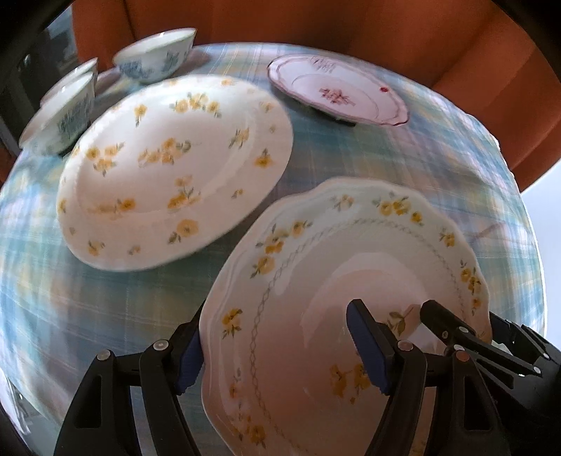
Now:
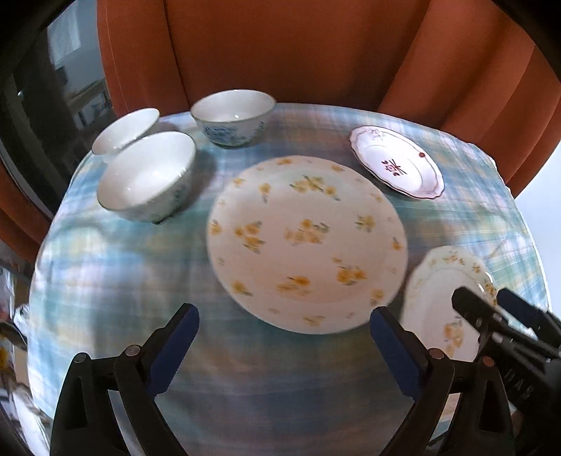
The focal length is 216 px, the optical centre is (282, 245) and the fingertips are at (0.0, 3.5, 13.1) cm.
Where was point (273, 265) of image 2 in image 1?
[109, 186]
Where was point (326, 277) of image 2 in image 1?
[157, 201]
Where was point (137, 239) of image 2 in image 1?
[47, 173]
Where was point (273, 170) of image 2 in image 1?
[155, 92]
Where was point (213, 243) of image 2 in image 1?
[67, 165]
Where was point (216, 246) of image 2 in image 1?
[67, 168]
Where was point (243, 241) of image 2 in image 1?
[94, 163]
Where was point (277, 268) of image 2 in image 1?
[111, 190]
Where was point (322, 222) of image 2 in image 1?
[188, 140]
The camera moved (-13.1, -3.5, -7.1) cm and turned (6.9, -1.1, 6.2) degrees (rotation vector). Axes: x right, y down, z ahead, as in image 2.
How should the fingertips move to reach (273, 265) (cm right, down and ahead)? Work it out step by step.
Match in image 1: (109, 186)
Lens distortion: too large to triangulate
Estimated depth ≈ 20.8 cm
Right of the camera = (x − centre x) × depth ÷ focal length = (273 − 282) × 20.8 ÷ 216 = -0.9 cm
Down from the camera = (y − centre y) × depth ÷ focal length = (265 − 245) × 20.8 ÷ 216 = 1.9 cm
From the fingertips = (right, down, depth) − fingertips = (-0.9, 1.9, 20.8) − (0.0, 3.5, 13.1) = (-0.9, -1.6, 7.7) cm
Would the fingertips close on that exact spot? no
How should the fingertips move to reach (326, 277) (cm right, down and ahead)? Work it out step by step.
Match in image 1: (157, 201)
Lens distortion: too large to triangulate
Estimated depth ≈ 20.7 cm
Right of the camera ≈ 4.3 cm
Down from the camera ≈ 3.2 cm
From the fingertips = (right, down, depth) − fingertips = (4.3, 3.2, 20.7) − (0.0, 3.5, 13.1) = (4.3, -0.3, 7.6) cm
Would the fingertips close on that exact spot? no
